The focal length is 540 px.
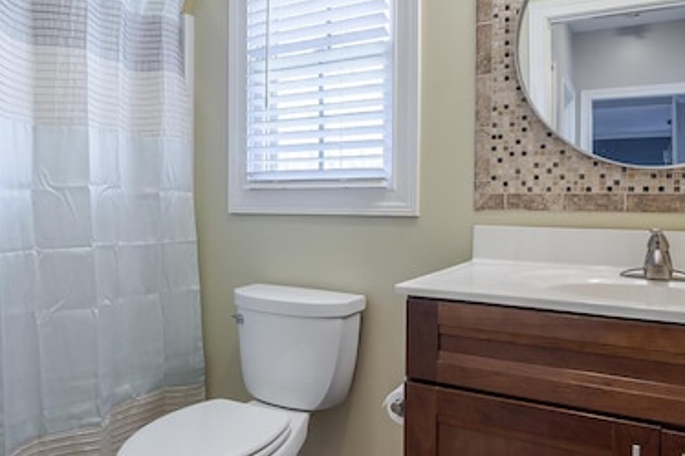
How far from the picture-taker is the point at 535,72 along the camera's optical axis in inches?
57.3

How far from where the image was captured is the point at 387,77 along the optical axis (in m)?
1.69

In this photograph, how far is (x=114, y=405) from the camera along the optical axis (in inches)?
71.6

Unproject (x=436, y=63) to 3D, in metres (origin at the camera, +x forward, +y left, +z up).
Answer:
(1.60, -0.29, 0.50)

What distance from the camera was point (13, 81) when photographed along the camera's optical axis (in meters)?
1.52

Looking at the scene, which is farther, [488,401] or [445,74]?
[445,74]

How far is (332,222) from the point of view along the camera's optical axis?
71.5 inches

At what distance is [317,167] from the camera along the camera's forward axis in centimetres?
185

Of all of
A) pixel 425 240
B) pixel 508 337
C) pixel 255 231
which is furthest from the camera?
pixel 255 231

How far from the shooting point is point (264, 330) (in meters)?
1.71

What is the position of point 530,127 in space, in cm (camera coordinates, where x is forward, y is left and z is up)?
(148, -53, 28)

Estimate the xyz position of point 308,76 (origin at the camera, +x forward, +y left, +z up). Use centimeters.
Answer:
(185, 11, 53)

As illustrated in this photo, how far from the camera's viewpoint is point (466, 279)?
1.24 metres

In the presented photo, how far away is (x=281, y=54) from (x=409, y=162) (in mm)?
653

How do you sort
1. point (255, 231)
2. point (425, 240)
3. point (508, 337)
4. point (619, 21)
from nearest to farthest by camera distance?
point (508, 337) → point (619, 21) → point (425, 240) → point (255, 231)

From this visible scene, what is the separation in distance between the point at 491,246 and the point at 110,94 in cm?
131

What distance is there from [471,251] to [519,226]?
161 millimetres

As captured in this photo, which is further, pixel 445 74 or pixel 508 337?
pixel 445 74

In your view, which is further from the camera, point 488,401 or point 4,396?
point 4,396

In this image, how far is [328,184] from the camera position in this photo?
1814 mm

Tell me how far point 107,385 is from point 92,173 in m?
0.67

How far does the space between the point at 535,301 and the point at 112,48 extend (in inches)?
61.2

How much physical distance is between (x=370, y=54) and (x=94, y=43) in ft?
2.90
